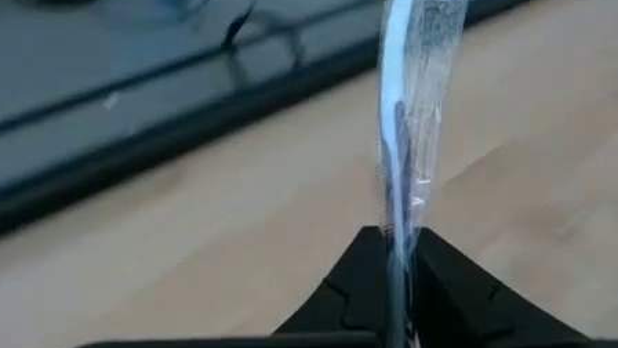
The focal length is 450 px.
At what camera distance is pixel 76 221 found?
0.846ft

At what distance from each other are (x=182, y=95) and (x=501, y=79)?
132.1 centimetres

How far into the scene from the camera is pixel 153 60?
1.674 m

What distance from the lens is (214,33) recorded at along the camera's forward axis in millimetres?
1793

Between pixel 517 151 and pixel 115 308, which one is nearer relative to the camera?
pixel 115 308

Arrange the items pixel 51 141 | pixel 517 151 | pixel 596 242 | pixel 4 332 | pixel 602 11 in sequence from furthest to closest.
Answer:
1. pixel 51 141
2. pixel 602 11
3. pixel 517 151
4. pixel 596 242
5. pixel 4 332

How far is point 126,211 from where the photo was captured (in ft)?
0.864

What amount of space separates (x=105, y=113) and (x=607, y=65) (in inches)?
56.33

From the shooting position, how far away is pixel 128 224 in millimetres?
258

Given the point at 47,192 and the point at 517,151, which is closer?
the point at 47,192

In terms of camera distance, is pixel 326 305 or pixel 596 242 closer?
pixel 326 305

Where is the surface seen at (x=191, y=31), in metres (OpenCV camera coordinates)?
(-0.457, -0.561, 1.799)

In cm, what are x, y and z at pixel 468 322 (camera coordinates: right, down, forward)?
(2.2, 2.1, 6.1)

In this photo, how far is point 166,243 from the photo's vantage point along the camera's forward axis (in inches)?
9.88

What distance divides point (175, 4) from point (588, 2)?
5.800 ft

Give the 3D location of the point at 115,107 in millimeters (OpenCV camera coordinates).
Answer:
(-615, -215, 1497)

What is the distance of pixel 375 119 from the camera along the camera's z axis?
1.045ft

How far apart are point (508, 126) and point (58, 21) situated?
191.9 centimetres

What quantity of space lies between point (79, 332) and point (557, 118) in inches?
13.35

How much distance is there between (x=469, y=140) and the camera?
1.017 feet

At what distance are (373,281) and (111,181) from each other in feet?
0.771

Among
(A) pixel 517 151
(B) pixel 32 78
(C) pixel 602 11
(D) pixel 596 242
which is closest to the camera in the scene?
(D) pixel 596 242

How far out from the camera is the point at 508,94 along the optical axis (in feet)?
1.126
